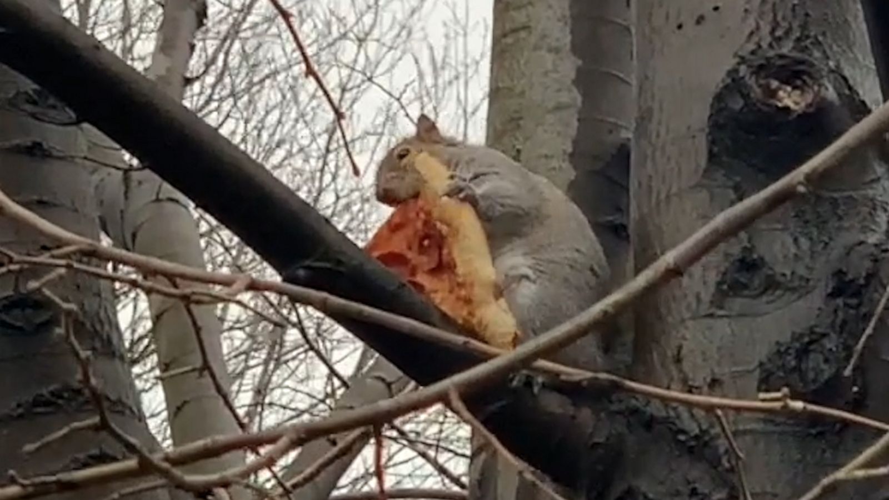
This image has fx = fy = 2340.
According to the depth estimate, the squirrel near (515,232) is 1.85m from the camera.
